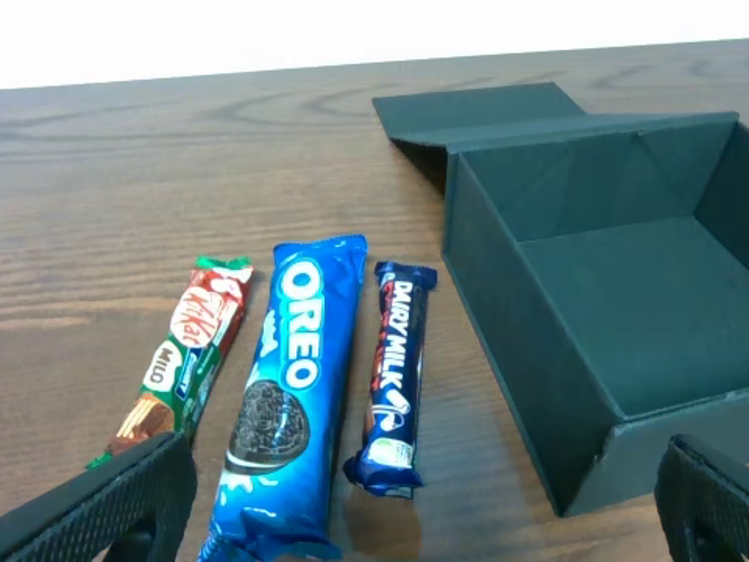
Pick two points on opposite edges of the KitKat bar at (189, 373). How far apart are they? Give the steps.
Physical span ≈ 3.2 cm
Endpoints: (153, 354), (211, 385)
Span in pixels = √((211 - 153)² + (385 - 354)²) = 66 px
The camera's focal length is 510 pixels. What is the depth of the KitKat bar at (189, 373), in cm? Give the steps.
Depth = focal length × physical span / span in pixels = 510 × 3.2 / 66 = 24.7 cm
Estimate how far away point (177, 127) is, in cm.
45.8
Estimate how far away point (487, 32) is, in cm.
59.2
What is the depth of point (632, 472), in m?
0.202
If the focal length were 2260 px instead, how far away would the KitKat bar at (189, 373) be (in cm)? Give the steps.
Depth = focal length × physical span / span in pixels = 2260 × 3.2 / 66 = 109.6 cm
